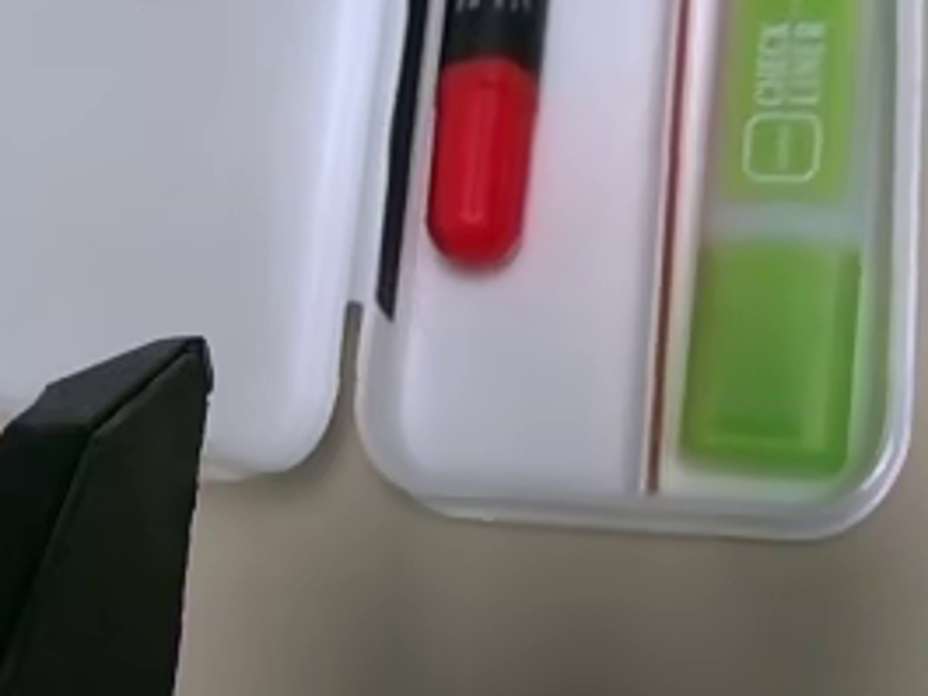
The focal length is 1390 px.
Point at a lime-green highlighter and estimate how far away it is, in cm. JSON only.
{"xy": [779, 320], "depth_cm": 22.0}
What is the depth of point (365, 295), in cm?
23.7
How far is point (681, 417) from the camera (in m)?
0.222
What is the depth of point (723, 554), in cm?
21.6
